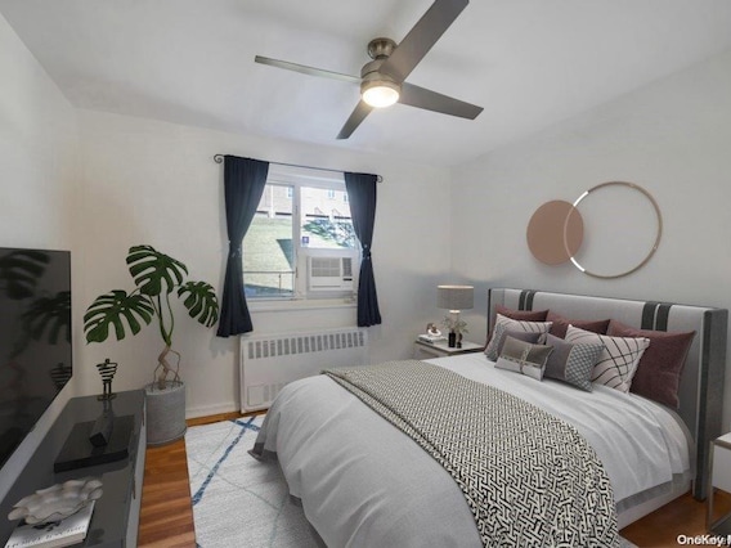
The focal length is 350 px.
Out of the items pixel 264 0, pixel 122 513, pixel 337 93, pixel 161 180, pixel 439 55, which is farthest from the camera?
pixel 161 180

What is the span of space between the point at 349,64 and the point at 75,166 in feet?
6.99

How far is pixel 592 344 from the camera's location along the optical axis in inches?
87.1

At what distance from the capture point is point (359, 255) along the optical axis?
376cm

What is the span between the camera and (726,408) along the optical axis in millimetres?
2128

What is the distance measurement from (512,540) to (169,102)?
3162mm

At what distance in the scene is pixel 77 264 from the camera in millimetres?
2479

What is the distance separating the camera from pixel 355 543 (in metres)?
1.19

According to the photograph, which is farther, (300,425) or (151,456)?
(151,456)

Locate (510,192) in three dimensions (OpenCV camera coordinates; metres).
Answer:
(1.41, -0.80, 3.46)

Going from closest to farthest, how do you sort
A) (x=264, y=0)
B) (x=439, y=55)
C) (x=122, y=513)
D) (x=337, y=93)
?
(x=122, y=513), (x=264, y=0), (x=439, y=55), (x=337, y=93)

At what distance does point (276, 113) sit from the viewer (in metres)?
2.68

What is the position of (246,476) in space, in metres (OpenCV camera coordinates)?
(-0.75, 1.27, 2.14)

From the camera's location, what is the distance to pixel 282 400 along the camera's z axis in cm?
212

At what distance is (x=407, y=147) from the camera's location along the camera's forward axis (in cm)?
350

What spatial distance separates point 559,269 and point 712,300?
37.9 inches

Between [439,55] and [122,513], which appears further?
[439,55]

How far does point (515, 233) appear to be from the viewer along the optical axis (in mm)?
3403

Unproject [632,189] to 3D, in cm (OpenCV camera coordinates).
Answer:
(189, -60, 254)

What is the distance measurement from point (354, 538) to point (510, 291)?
261 centimetres

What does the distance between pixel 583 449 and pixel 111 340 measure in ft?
10.4

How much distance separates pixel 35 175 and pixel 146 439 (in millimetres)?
1813

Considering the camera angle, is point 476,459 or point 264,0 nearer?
point 476,459
